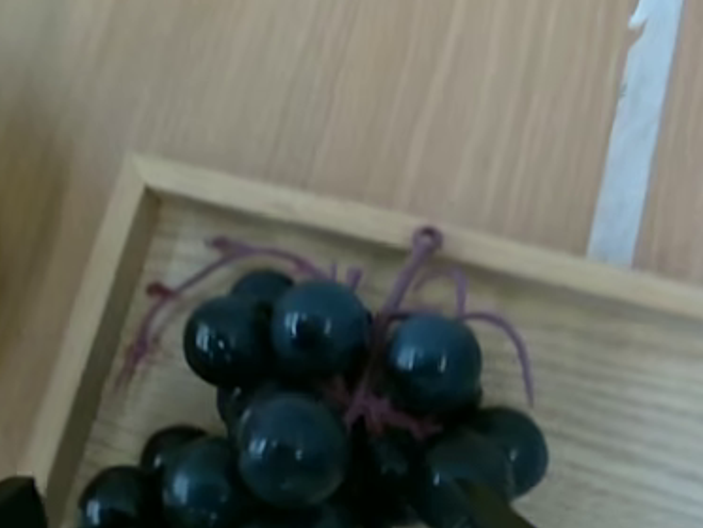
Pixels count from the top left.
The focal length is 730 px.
- Can you tell whether the grapes is broader than 0.9 cm?
- Yes.
- How much distance separates the camera from the grapes?
- 13.3 cm.
